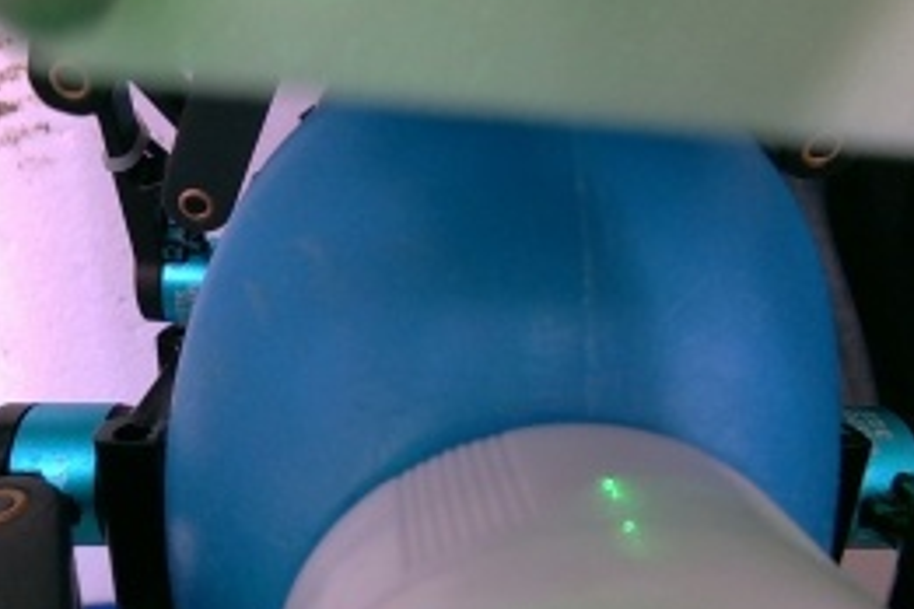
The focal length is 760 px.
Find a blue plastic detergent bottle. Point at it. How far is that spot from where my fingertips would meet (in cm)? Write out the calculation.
Where the fingertips would meet: at (443, 400), depth ~ 11.4 cm
Blue plastic detergent bottle: at (485, 274), depth ~ 7.6 cm
Forward = object depth - fingertip depth = 7.6 - 11.4 = -3.8 cm
Right of the fingertips ~ 0.1 cm
Down from the fingertips ~ -1.5 cm
Straight-line distance = sqrt(forward**2 + right**2 + down**2) = sqrt((-3.8)**2 + 0.1**2 + (-1.5)**2) = 4.1 cm
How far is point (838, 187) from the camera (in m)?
0.363
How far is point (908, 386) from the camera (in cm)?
36.9
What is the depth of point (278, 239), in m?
0.082
